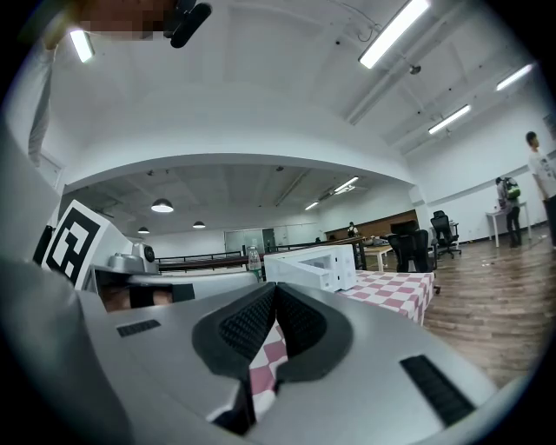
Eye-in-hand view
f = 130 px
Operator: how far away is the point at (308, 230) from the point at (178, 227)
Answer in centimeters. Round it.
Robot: 575cm.
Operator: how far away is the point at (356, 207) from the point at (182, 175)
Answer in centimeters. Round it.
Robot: 633cm.
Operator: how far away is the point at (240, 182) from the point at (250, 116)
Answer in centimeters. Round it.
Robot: 272cm.
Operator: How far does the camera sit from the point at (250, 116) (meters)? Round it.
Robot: 1.57m.
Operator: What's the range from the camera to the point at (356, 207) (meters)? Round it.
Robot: 5.07m.
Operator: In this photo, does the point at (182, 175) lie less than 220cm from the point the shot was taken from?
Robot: No.
